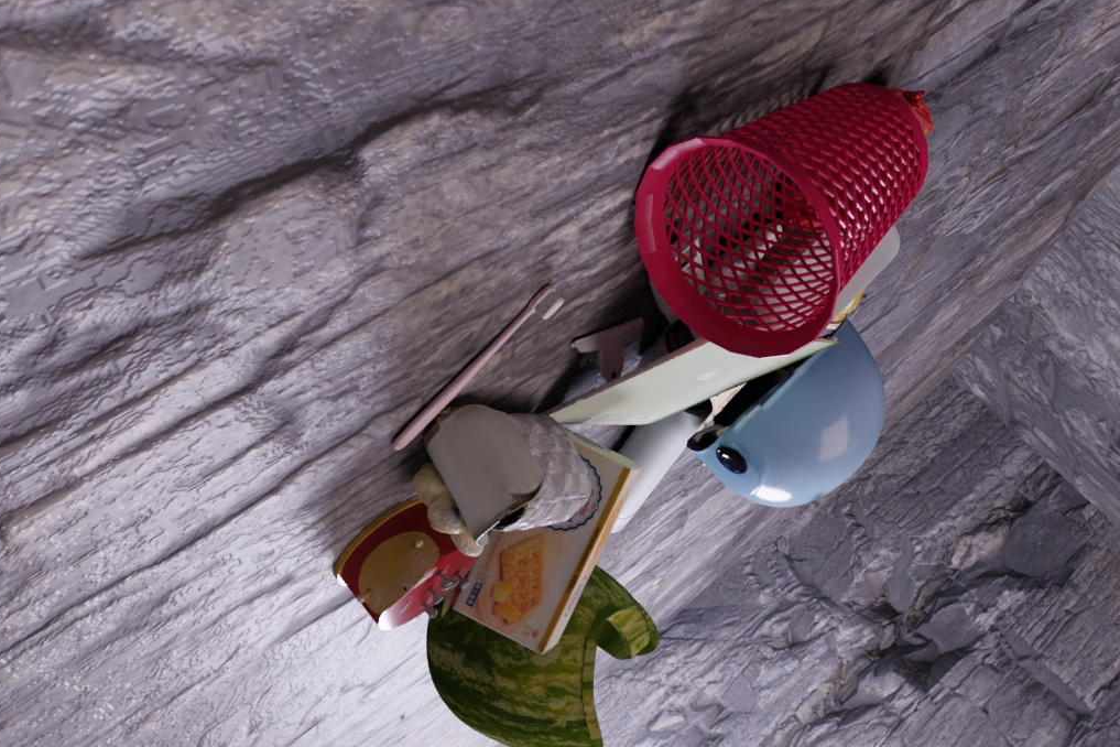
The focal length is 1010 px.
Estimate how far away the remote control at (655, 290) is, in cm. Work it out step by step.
Opposite edges: (685, 246), (670, 324)
True span across the line of sight ≈ 7.5 cm
Span in the image = √((685 - 670)² + (324 - 246)²) = 79 px
Distance from the camera = focal length × true span / span in the image = 1010 × 7.5 / 79 = 95.9 cm
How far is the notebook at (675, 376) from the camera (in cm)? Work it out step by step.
Opposite edges: (551, 416), (834, 342)
True span across the line of sight ≈ 28.6 cm
Span in the image = √((834 - 551)² + (416 - 342)²) = 293 px
Distance from the camera = focal length × true span / span in the image = 1010 × 28.6 / 293 = 98.6 cm
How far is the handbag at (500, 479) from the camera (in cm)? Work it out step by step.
Opposite edges: (436, 469), (591, 469)
True span across the line of sight ≈ 13.7 cm
Span in the image = 591 - 436 = 155 px
Distance from the camera = focal length × true span / span in the image = 1010 × 13.7 / 155 = 89.3 cm
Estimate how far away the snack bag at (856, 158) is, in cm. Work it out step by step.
Opposite edges: (761, 128), (932, 127)
True span across the line of sight ≈ 17.1 cm
Span in the image = √((932 - 761)² + (128 - 127)²) = 171 px
Distance from the camera = focal length × true span / span in the image = 1010 × 17.1 / 171 = 101.0 cm
